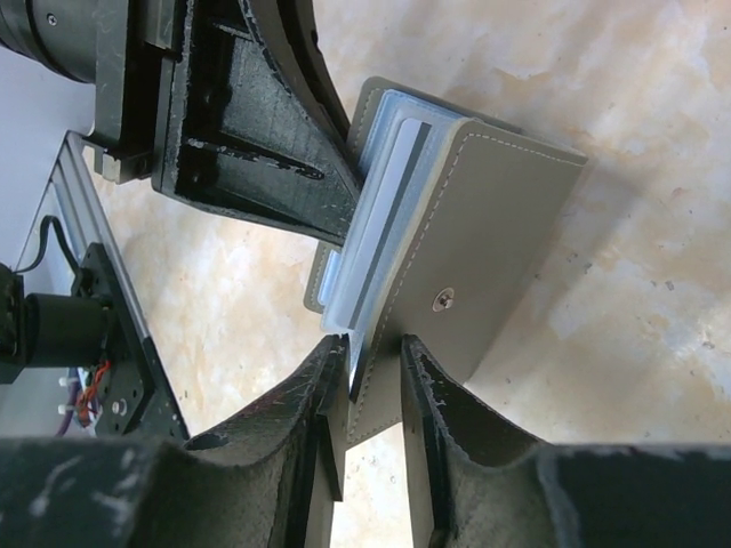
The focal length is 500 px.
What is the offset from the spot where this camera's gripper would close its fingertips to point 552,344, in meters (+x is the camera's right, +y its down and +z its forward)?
(0.070, 0.005, 0.037)

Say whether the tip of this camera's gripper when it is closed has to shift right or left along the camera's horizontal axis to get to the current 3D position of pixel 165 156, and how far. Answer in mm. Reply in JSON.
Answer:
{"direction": "left", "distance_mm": 72}

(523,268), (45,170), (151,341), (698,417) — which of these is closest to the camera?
(698,417)

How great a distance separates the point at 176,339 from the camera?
38.5cm

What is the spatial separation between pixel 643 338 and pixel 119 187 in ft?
1.613

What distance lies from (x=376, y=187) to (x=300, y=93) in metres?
0.042

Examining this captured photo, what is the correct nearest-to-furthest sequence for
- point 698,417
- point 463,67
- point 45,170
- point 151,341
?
1. point 698,417
2. point 463,67
3. point 151,341
4. point 45,170

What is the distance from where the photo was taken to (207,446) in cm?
6.9

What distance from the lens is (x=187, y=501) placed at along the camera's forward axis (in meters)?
0.043

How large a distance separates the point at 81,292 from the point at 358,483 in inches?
14.47

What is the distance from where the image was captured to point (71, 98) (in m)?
0.607

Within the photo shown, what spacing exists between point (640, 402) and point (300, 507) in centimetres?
13.3

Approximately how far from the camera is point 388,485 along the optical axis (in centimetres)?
23.0

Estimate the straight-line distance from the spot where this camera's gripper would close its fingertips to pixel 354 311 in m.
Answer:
0.013

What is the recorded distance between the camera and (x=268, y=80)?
0.540ft

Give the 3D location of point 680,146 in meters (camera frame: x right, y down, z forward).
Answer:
(0.108, -0.044, 0.163)

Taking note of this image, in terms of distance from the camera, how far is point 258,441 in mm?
74

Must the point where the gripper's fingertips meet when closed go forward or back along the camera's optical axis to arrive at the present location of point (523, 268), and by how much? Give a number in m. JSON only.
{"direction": "forward", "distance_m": 0.039}

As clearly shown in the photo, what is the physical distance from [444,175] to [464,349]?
3.36 inches

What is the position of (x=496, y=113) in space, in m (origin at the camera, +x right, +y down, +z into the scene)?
(0.058, -0.070, 0.215)

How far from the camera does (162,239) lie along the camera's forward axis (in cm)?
42.1

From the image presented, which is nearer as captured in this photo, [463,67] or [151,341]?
[463,67]

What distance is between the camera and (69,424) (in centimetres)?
48.2

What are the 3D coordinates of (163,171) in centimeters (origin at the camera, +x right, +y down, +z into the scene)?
(-7.1, -3.6, 17.7)

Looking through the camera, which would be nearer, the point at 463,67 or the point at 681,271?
the point at 681,271

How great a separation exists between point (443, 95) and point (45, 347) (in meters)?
0.366

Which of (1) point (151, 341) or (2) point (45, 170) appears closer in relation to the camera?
(1) point (151, 341)
